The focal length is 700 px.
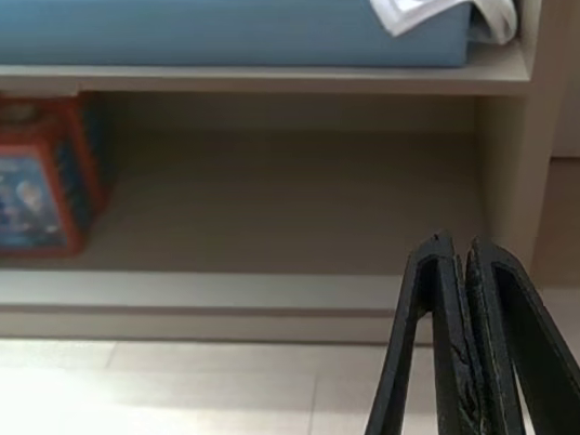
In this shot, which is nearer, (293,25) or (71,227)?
(293,25)

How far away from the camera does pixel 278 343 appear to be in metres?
1.06

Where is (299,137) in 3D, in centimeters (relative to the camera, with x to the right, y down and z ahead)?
(2.4, -15.1, 137.5)

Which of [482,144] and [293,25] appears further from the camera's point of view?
[482,144]

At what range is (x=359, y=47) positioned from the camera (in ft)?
2.61

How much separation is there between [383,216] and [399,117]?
0.28 meters

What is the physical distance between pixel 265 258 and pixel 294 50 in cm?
38.7

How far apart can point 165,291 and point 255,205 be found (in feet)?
0.77

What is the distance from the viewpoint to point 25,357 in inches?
42.78

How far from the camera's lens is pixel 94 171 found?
48.06 inches

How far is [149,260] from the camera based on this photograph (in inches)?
44.26

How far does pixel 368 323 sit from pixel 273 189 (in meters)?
0.34

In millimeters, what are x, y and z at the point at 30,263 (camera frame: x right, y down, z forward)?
(-389, 74, 1145)

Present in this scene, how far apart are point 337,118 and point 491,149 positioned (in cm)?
38.8

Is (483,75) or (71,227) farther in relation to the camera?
(71,227)

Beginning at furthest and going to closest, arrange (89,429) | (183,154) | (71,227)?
(183,154)
(71,227)
(89,429)

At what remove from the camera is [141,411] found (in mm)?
983

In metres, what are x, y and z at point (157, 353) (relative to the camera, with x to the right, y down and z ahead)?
(-0.192, 0.203, 1.067)

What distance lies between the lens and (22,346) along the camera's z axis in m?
1.11

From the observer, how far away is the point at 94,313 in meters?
1.07

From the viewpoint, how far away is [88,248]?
1161mm

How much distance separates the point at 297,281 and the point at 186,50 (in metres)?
0.38

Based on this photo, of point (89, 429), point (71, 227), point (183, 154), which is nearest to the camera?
point (89, 429)
